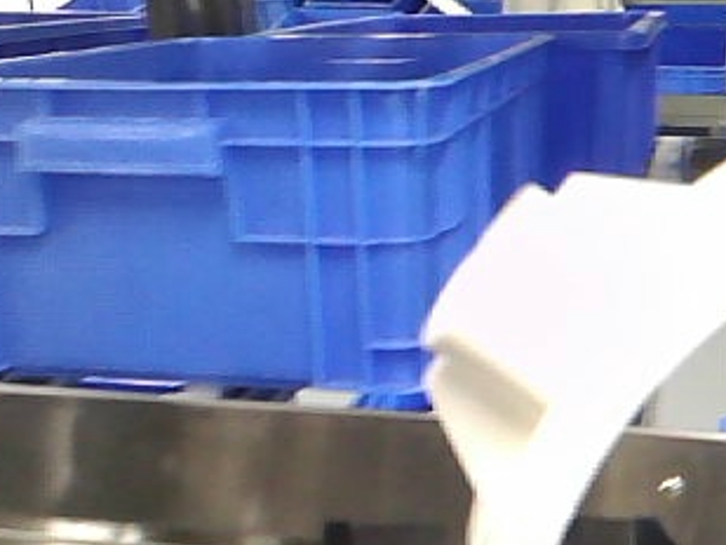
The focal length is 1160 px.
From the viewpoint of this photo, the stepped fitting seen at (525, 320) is 102 mm away.
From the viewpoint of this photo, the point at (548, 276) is 103 mm away.
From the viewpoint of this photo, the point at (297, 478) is 547 mm away.
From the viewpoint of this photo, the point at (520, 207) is 118 mm away.
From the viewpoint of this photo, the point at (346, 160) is 569 mm away.
